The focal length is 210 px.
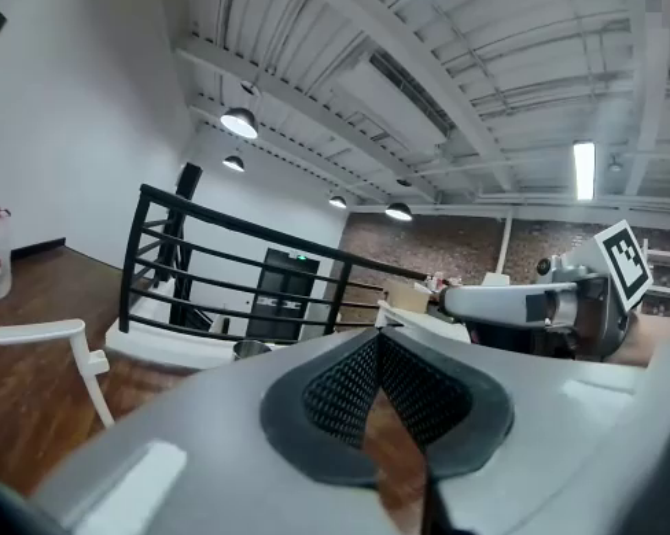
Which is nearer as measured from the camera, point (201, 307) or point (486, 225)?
point (201, 307)

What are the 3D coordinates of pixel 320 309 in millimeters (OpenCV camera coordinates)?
(-506, 1440, 7283)

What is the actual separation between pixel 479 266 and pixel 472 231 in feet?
2.52

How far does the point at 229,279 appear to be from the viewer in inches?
241.12

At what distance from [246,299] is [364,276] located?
3.59 m

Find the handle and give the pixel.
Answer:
[44,332]

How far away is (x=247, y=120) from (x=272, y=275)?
5547 millimetres

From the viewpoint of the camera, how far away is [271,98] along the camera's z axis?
2385 mm

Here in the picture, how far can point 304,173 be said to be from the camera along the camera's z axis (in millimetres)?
6318

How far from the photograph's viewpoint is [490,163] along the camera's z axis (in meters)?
1.99

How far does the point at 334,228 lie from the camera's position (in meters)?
7.35

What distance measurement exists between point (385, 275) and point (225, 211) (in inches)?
189.55

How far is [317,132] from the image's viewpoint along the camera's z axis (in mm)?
3593

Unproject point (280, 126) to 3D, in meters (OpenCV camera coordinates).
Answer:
(-1.280, -2.936, 3.832)

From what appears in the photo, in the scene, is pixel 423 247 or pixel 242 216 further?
pixel 242 216

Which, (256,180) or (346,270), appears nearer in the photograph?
(346,270)

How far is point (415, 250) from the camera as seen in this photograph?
482.0 cm

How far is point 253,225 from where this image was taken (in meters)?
1.27
